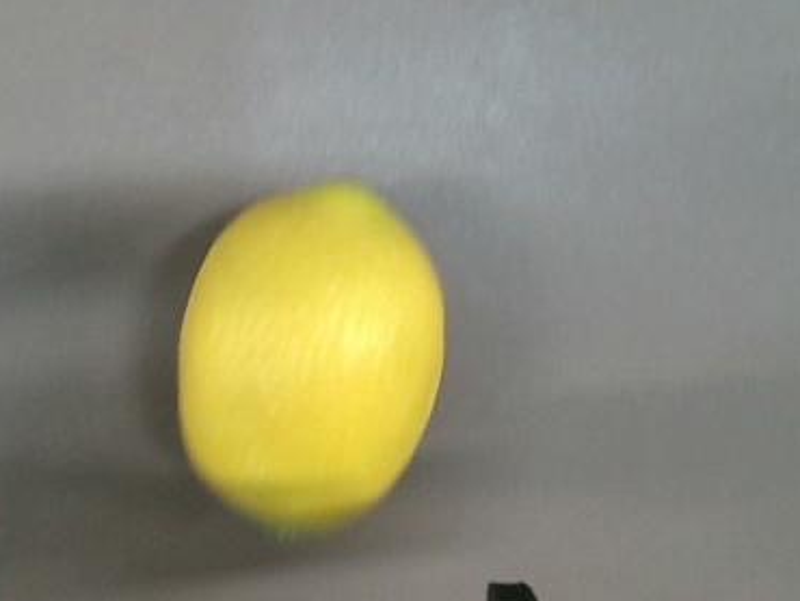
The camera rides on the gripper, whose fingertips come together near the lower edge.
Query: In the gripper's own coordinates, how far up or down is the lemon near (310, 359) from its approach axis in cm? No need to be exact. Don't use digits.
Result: four centimetres up
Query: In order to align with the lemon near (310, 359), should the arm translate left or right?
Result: right
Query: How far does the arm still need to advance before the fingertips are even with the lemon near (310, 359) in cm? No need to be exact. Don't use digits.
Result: two centimetres
